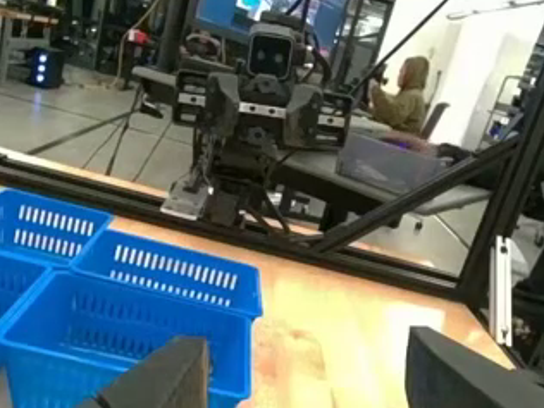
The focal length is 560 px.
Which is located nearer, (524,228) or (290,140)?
(290,140)

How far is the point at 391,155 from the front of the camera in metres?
1.057

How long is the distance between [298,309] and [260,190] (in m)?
0.219

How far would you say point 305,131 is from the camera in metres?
0.562

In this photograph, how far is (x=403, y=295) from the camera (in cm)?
72.9

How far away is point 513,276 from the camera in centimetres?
74.9

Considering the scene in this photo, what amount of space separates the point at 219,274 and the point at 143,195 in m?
0.312

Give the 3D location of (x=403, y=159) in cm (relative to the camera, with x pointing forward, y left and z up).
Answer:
(105.1, -24.2, 8.1)

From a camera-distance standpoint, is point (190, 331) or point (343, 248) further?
point (343, 248)

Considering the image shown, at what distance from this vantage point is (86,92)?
5137 millimetres

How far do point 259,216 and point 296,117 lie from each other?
0.840 ft

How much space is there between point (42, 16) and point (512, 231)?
15.791 ft

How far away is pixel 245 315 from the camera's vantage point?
420mm

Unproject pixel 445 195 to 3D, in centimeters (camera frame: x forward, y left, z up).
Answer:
(81.2, -24.7, 1.1)

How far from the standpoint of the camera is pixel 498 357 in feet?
2.042

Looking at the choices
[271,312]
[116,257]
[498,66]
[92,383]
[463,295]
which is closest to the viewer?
[92,383]

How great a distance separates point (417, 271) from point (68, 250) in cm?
48.5

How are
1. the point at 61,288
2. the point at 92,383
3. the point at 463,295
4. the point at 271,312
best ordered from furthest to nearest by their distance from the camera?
the point at 463,295 → the point at 271,312 → the point at 61,288 → the point at 92,383

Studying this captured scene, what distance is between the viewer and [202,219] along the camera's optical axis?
75.3 centimetres

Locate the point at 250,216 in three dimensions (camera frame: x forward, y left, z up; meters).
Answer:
(0.774, 0.031, -0.018)

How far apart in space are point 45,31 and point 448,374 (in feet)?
17.535

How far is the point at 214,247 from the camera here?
71.3cm

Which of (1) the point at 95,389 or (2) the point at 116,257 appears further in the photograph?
(2) the point at 116,257
